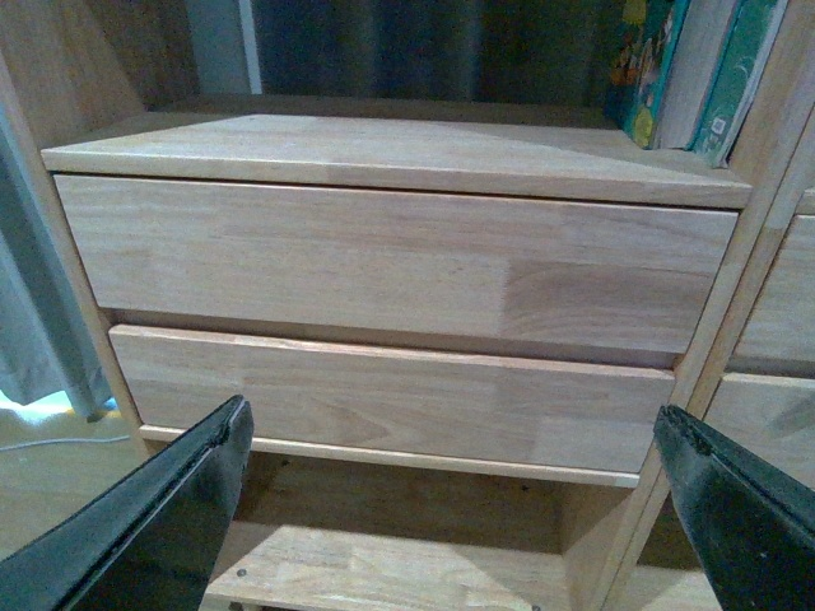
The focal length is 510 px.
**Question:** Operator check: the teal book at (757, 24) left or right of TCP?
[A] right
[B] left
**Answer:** [A]

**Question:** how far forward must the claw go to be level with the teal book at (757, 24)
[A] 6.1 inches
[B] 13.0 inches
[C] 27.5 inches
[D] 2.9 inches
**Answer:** [B]

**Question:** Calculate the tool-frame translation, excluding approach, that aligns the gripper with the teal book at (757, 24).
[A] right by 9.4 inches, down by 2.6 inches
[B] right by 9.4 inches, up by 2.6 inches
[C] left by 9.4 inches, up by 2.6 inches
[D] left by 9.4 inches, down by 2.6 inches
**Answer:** [B]

